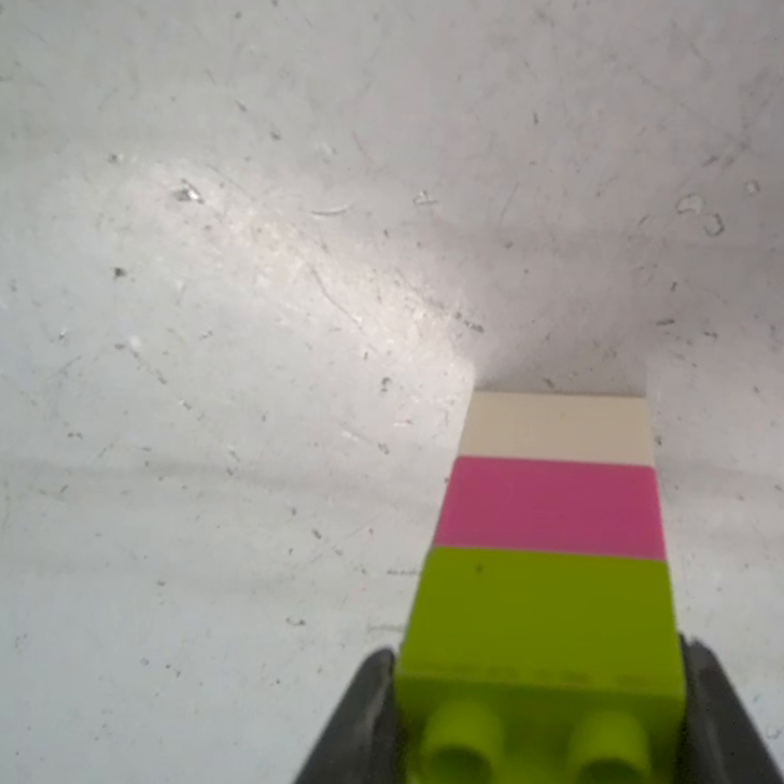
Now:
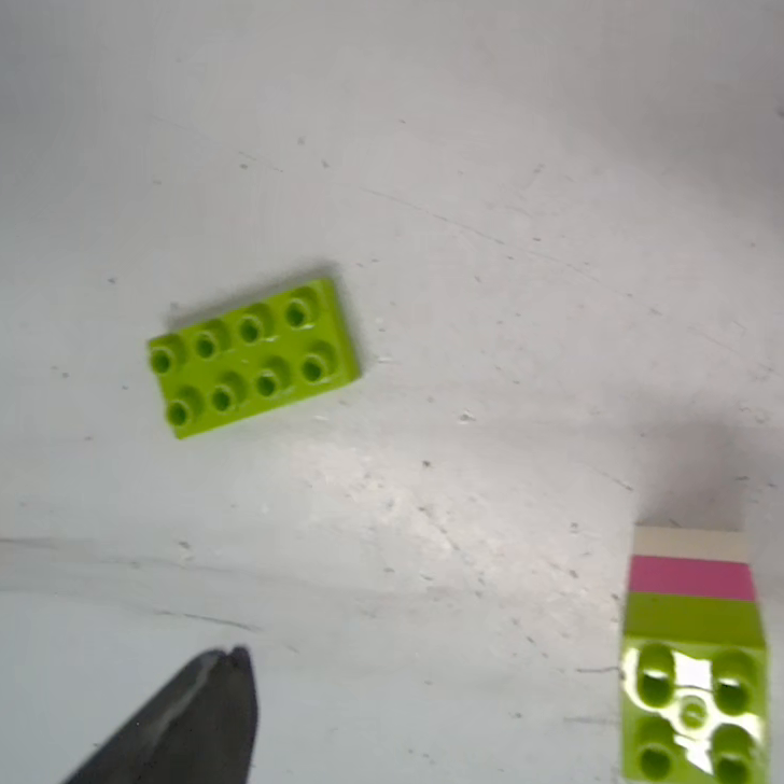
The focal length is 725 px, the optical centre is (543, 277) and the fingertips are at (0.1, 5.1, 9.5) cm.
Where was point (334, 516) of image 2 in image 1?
out of view
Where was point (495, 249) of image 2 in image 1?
out of view
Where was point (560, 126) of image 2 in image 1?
out of view
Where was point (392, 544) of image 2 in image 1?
[75, 397]
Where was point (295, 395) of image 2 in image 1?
out of view
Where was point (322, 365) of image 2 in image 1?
out of view
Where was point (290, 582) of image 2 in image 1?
out of view
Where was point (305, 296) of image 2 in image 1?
out of view
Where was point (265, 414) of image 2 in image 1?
out of view
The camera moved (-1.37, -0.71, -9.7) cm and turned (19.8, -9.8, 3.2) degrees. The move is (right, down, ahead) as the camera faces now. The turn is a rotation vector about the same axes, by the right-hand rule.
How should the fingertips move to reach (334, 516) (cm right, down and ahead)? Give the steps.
Match in image 1: out of view, so can't triangulate
Depth ≈ 23.1 cm
Right of the camera ≈ -6.7 cm
Down from the camera ≈ 7.1 cm
Offset = (right, down, depth) - fingertips = (-6.7, 7.1, 23.1) - (0.1, 5.1, 9.5) = (-6.8, 2.0, 13.6) cm
Between the fingers? no
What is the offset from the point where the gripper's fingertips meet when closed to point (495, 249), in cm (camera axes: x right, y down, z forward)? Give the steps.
Match in image 1: out of view, so can't triangulate
Depth ≈ 21.6 cm
Right of the camera = (x - centre x) * depth / focal length = (495 - 543) * 21.6 / 725 = -1.4 cm
Down from the camera = (y - centre y) * depth / focal length = (249 - 277) * 21.6 / 725 = -0.8 cm
Offset = (right, down, depth) - fingertips = (-1.4, -0.8, 21.6) - (0.1, 5.1, 9.5) = (-1.5, -5.9, 12.1) cm
Between the fingers? no
